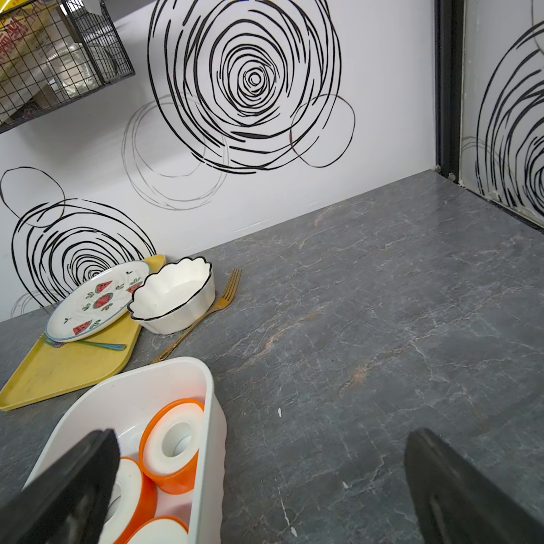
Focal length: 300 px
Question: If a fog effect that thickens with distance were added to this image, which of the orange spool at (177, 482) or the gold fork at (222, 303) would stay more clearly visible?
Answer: The orange spool

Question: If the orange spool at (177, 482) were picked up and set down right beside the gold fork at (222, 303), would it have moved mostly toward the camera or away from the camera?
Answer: Away from the camera

